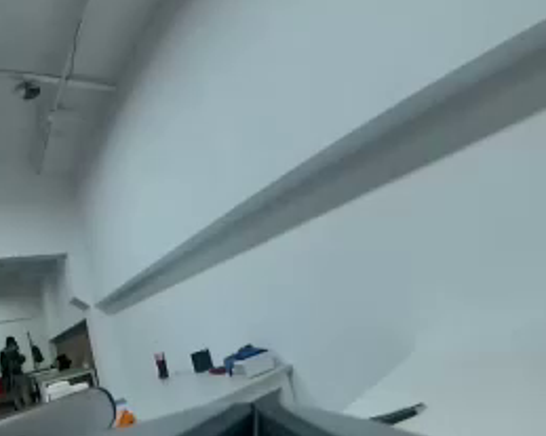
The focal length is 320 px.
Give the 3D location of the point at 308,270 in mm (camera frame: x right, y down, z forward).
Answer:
(148, 214, 1282)

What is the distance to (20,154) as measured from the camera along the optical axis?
9.978 ft

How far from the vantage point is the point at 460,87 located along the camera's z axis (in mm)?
845

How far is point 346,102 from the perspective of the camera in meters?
0.987

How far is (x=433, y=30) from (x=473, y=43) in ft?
0.405

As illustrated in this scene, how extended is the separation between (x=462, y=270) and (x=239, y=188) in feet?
2.934

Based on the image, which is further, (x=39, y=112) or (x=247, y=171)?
(x=39, y=112)

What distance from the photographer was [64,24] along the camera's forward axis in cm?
192.6

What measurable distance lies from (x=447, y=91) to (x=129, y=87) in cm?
227.0

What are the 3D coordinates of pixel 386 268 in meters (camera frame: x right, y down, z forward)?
(0.391, 0.170, 1.052)

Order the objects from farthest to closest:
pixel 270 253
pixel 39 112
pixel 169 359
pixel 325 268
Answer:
pixel 39 112 → pixel 169 359 → pixel 270 253 → pixel 325 268

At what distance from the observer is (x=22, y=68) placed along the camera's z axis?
207.2cm

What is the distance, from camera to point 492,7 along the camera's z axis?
0.670 m

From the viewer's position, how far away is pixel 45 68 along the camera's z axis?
2.187 meters

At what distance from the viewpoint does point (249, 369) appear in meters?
1.266

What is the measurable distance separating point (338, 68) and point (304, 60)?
0.531 ft

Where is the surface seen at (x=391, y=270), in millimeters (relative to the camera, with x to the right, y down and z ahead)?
(402, 175, 1040)

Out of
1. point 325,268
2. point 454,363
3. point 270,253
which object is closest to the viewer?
point 454,363

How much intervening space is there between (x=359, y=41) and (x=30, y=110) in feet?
10.195

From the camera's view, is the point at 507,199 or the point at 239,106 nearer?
the point at 507,199

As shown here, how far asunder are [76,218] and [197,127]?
8.832 feet

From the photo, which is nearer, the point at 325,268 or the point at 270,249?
the point at 325,268

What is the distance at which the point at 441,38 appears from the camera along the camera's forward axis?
77.1 centimetres
